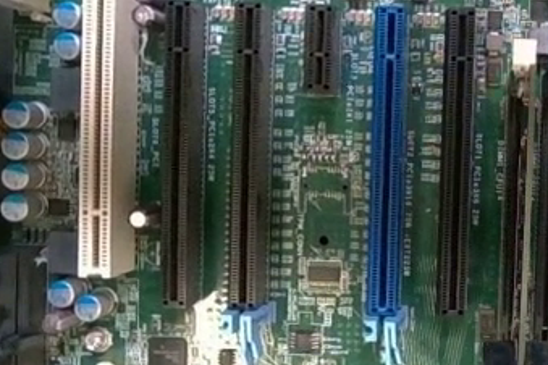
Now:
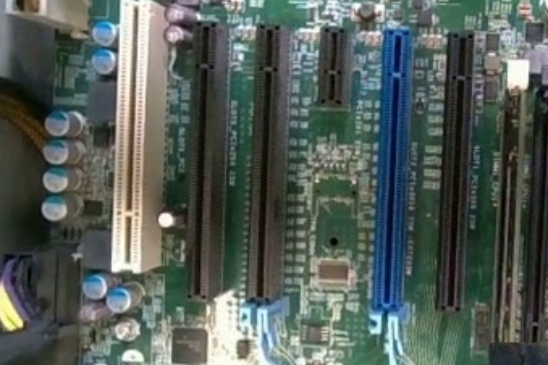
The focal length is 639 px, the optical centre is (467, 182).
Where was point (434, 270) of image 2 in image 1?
[433, 270]
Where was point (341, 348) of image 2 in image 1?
[334, 356]
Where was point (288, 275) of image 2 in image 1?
[274, 278]
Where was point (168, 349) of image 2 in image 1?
[144, 360]
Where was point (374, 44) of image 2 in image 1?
[365, 24]
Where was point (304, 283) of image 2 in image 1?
[292, 286]
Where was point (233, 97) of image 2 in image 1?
[211, 84]
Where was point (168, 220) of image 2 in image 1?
[141, 219]
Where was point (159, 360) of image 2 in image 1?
out of view
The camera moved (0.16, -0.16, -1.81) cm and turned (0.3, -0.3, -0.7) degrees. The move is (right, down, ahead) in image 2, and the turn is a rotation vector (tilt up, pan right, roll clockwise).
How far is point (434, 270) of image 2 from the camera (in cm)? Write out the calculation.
In image 1: (433, 270)
Lens distortion: small
Without the rotation = (433, 270) rotated by (-0.3, 0.3, 0.7) degrees = (435, 273)
Disparity in y = 273 - 270 = 3 px, too small to triangulate
Depth ≈ 21.1 cm
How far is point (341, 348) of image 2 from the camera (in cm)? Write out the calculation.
In image 1: (334, 356)
Lens distortion: small
Without the rotation = (334, 356) rotated by (-0.3, 0.3, 0.7) degrees = (335, 358)
Disparity in y = 358 - 348 = 10 px
Pixels from centre = 358 - 182 = 176 px
Depth = (focal length × move down - pixels from centre × move ahead) / disparity = (639 × (-0.16) - 176 × (-1.81)) / 10 = (-102.24 - (-318.56)) / 10 = 216.32 / 10 = 21.6 cm
